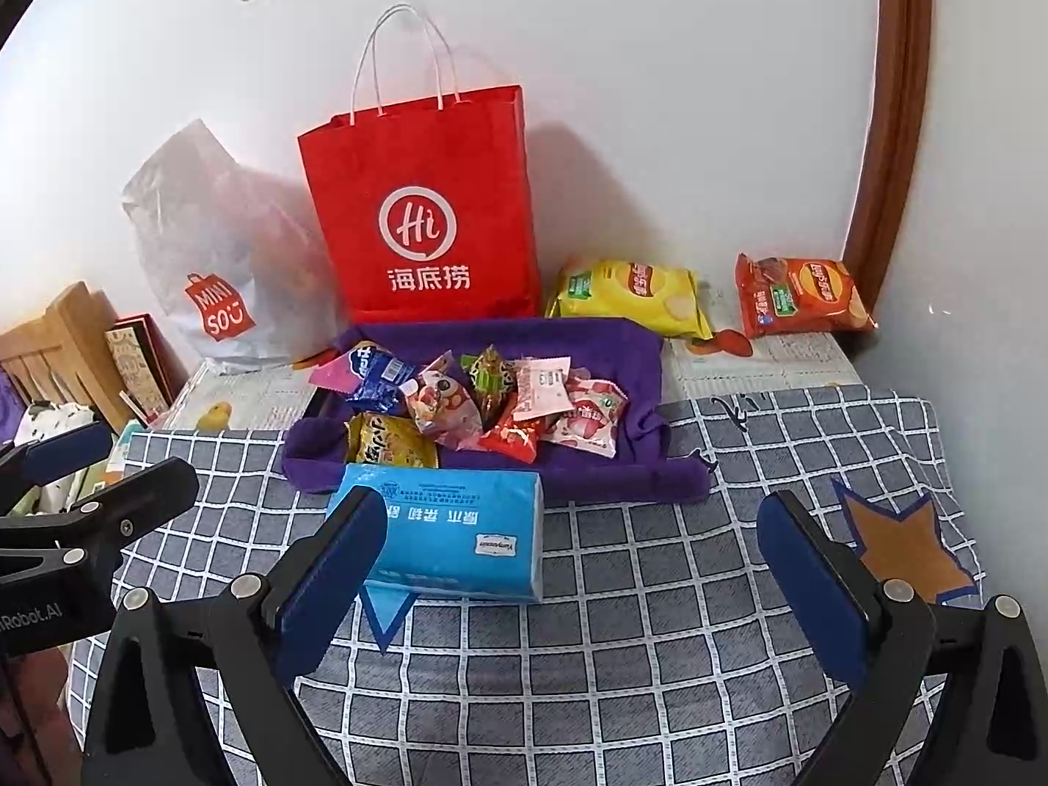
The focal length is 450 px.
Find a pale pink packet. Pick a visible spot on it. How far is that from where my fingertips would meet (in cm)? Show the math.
Where the fingertips would meet: pixel (576, 488), depth ≈ 12.9 cm
Pale pink packet: pixel (541, 379), depth ≈ 41.0 cm
Forward = object depth - fingertip depth = 41.0 - 12.9 = 28.1 cm
Right of the fingertips ≈ -3.0 cm
Down from the fingertips ≈ -2.3 cm
Distance = √(forward² + right² + down²) = √(28.1² + (-3.0)² + (-2.3)²) = 28.4 cm
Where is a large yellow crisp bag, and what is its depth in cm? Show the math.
Pixel: (659, 299)
Edges: (558, 287), (698, 305)
Span in the image = √((698 - 558)² + (305 - 287)²) = 141 px
Real span ≈ 16.6 cm
Depth = focal length · real span / span in the image = 450 · 16.6 / 141 = 53.0 cm
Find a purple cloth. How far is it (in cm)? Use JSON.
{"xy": [614, 349], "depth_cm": 47.9}
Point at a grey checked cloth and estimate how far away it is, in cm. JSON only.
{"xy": [663, 684], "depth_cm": 24.1}
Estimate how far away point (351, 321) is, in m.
0.530
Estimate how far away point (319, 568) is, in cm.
7.1
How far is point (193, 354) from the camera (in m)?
0.664
